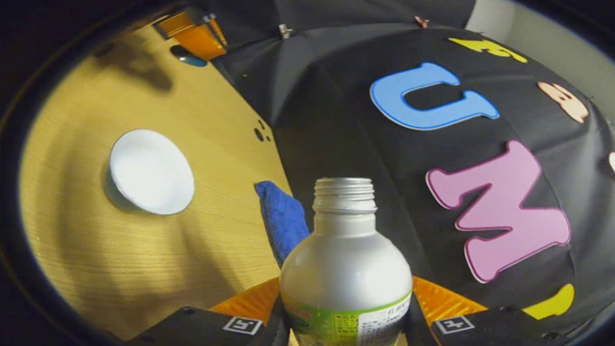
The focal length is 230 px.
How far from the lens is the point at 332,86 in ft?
1.82

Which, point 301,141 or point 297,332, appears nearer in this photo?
point 297,332

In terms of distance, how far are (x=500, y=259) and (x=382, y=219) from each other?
31.9 cm

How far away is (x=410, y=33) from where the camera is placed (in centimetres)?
57.9

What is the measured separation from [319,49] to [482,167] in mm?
550

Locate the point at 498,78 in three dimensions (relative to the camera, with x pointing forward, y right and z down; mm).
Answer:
(428, 556, -365)

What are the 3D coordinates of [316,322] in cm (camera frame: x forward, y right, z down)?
(7.3, 0.0, 7.1)

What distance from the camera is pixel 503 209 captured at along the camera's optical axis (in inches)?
13.74

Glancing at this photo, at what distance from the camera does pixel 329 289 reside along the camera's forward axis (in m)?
0.07

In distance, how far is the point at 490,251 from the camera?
0.34 meters

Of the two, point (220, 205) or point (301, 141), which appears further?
point (301, 141)

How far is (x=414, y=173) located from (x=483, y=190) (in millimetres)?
179

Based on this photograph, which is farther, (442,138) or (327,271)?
(442,138)

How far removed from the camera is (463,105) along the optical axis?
1.507 feet

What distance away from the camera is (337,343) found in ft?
0.23

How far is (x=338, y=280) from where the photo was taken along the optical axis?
0.07 m

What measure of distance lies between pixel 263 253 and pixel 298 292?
0.23 metres
